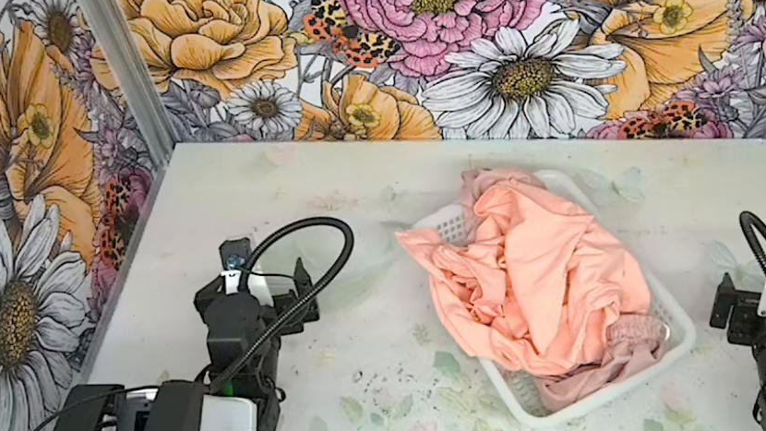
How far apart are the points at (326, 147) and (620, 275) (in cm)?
59.3
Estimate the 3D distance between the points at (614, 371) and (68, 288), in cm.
75.5
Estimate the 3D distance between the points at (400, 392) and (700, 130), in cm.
71.6
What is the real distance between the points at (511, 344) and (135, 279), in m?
0.604
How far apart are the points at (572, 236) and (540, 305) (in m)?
0.101
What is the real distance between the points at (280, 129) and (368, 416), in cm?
57.8
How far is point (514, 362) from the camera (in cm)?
88.2
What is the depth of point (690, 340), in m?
0.881
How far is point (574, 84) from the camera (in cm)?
118.2
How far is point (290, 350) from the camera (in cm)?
98.3
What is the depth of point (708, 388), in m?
0.958
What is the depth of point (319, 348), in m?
0.987
